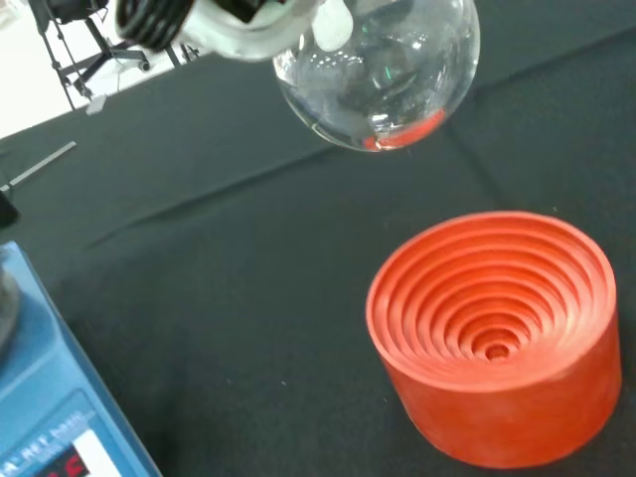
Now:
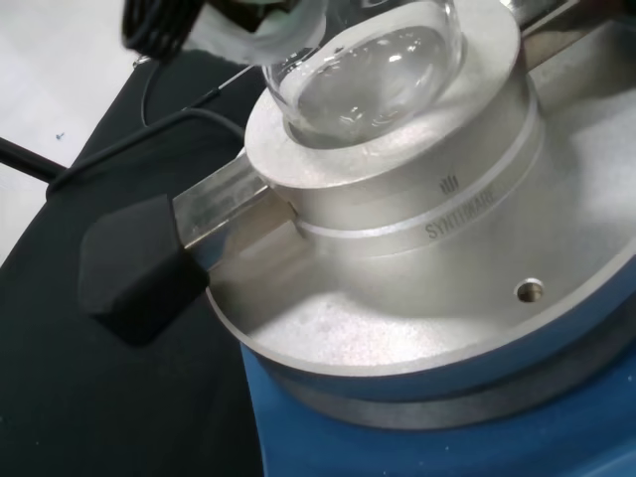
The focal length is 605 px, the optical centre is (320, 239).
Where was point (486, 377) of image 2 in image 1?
out of view
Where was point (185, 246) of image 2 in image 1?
out of view
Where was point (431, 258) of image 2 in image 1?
out of view
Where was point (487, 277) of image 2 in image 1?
out of view
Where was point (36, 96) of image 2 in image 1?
out of view
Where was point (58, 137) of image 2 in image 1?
out of view
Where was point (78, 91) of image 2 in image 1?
out of view
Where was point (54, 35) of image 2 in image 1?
out of view
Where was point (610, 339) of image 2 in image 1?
out of view
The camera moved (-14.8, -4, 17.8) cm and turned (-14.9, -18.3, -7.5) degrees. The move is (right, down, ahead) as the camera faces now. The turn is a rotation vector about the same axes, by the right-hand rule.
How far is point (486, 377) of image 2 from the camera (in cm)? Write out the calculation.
In image 1: out of view, so can't triangulate
Depth ≈ 13.4 cm
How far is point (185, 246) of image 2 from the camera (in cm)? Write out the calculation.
In image 1: out of view, so can't triangulate
Depth ≈ 16.2 cm
